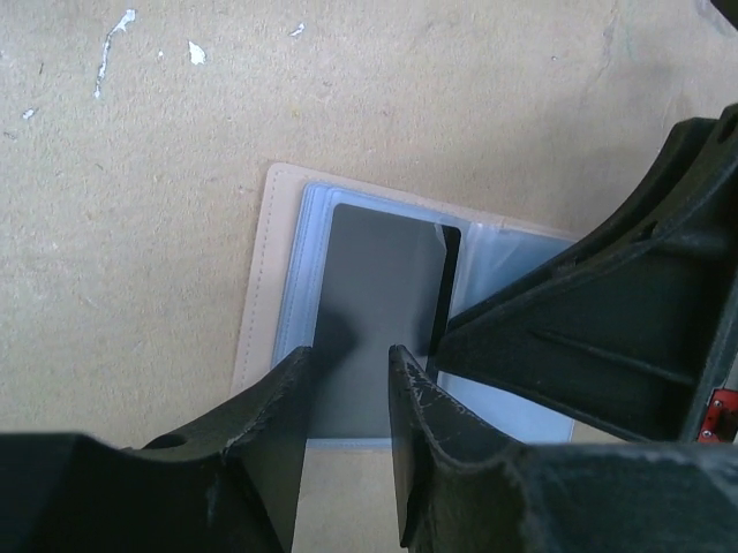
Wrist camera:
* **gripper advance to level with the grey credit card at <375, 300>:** 3 cm
